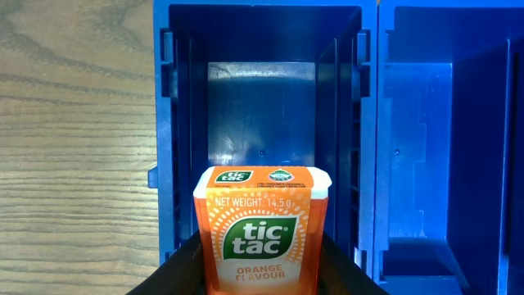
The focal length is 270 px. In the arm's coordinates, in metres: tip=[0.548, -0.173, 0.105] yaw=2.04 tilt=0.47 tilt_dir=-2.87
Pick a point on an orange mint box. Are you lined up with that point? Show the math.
Orange mint box: at (260, 203)
Spot straight below the gripper: (257, 246)
Gap right in the image ~ 0.000 m
Gap up in the image ~ 0.022 m
Image right, in the arm's axes = (cos(yaw), sin(yaw)) = (cos(2.04), sin(2.04)) = (-0.452, 0.892)
Image up, in the arm's axes = (-sin(yaw), cos(yaw)) = (-0.892, -0.452)
Move = gap right * image right + gap up * image up = 0.000 * (-0.452, 0.892) + 0.022 * (-0.892, -0.452) = (-0.020, -0.010) m
New position = tip + move = (0.548, -0.173) + (-0.020, -0.010) = (0.528, -0.183) m
Distance to move = sqrt((-0.020)**2 + (-0.010)**2) = 0.022 m
Lined up (within 0.02 m)? 0.022 >= 0.02, so no
